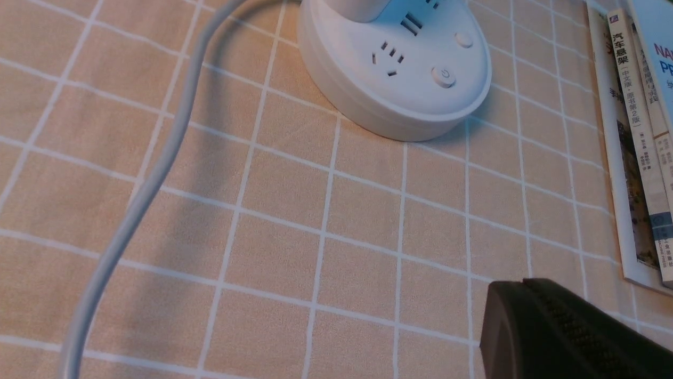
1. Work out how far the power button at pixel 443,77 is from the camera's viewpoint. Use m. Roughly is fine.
0.29
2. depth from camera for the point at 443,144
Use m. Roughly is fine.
0.32
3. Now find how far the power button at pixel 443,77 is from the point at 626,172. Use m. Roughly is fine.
0.20
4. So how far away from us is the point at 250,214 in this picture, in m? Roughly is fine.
0.24
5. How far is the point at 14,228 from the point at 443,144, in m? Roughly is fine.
0.24
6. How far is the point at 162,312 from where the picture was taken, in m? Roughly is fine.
0.21
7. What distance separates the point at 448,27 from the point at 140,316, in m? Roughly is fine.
0.25
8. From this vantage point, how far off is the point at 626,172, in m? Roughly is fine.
0.38
